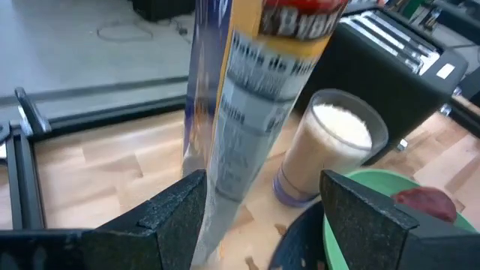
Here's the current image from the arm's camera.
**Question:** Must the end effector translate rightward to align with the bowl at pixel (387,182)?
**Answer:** yes

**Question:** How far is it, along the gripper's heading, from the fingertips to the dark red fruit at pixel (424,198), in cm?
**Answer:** 17.0 cm.

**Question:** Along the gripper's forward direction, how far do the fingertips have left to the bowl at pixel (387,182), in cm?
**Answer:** Roughly 22.3 cm.

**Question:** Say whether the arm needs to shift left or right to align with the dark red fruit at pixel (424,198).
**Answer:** The dark red fruit at pixel (424,198)? right.

